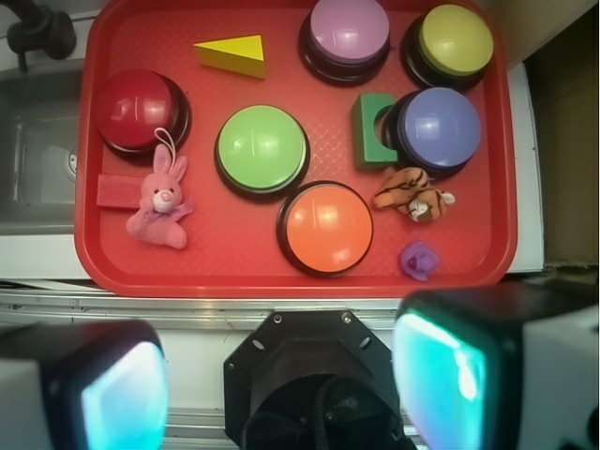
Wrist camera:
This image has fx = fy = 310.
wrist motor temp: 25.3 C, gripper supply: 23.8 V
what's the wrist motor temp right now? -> The wrist motor is at 25.3 C.
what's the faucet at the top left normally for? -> Running water into the sink.
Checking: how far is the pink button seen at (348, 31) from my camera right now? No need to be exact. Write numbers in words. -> Ten inches
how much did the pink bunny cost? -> Can't tell from the photo.
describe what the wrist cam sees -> A red tray holds several round colored buttons with black bases, a few toy blocks, and small plush toys, including a pink bunny and an orange striped one. There's also a small purple object in the tray. The gripper fingers glow cyan at the bottom of the view, and part of a sink shows at the left.
